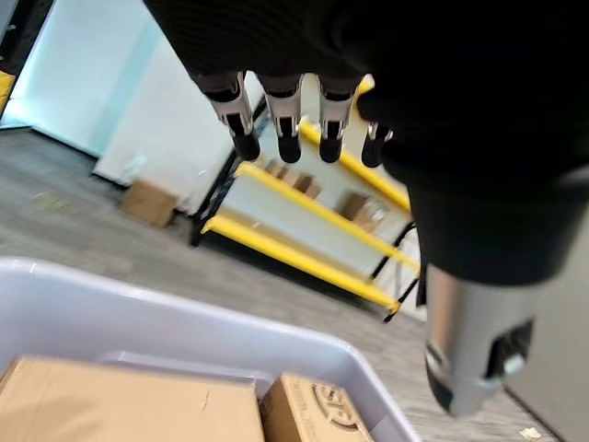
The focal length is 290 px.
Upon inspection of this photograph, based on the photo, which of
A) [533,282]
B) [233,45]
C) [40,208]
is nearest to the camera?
[533,282]

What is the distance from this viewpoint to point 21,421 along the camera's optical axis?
0.193 m

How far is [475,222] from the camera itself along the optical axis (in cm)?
5.3

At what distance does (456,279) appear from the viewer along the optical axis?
61 millimetres

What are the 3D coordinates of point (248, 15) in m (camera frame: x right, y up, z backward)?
(-0.013, 0.054, -0.070)

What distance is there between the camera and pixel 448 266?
6.1 cm

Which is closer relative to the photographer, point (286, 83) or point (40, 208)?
point (286, 83)

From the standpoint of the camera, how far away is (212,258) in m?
1.415

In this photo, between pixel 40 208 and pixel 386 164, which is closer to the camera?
pixel 386 164

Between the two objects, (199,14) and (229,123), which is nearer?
(199,14)

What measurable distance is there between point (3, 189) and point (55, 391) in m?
1.177

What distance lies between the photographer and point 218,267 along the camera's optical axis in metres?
1.373

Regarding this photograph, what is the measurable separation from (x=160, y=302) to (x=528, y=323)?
0.307 meters

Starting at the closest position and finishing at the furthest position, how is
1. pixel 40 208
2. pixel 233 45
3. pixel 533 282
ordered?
pixel 533 282 → pixel 233 45 → pixel 40 208

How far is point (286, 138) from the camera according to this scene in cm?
19.5

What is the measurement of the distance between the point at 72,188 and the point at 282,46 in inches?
61.44

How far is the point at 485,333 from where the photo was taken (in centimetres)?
6.2

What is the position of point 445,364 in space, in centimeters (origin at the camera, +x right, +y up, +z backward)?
(3.6, -3.1, -7.1)

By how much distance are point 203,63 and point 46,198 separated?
1.371 meters

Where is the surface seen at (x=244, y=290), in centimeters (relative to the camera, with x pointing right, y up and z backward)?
(-25.8, -24.2, -131.1)

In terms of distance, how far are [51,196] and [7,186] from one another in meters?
0.126

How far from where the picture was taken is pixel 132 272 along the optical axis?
1004 mm

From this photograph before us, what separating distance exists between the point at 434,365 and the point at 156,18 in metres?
0.118
